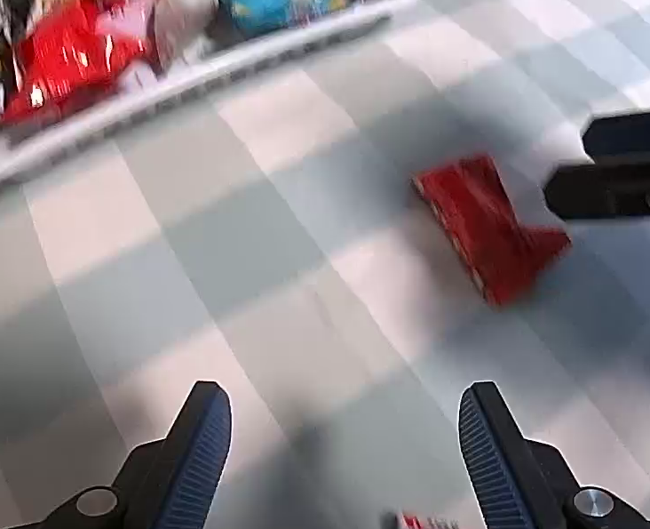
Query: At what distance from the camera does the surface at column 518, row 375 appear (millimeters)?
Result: 208 mm
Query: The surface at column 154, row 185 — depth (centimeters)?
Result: 24.9 cm
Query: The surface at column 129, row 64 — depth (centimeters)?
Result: 24.0 cm
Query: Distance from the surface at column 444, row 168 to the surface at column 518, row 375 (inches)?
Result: 3.8 in
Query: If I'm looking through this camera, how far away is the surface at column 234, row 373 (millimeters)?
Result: 206 mm
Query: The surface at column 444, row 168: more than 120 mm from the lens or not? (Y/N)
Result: Y
